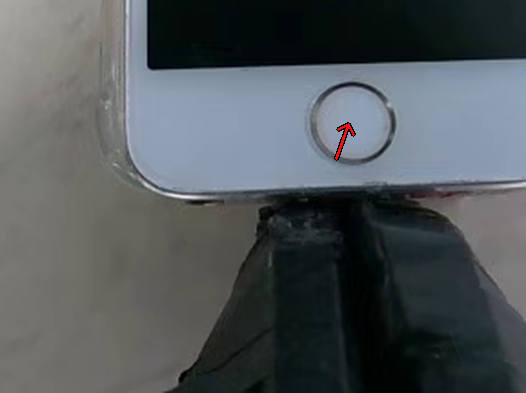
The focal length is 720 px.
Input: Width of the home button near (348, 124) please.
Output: From the image, the width of the home button near (348, 124) is estimated at 1.0 cm.
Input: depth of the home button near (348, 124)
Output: The camera sees the home button near (348, 124) at a depth of 8.9 cm.
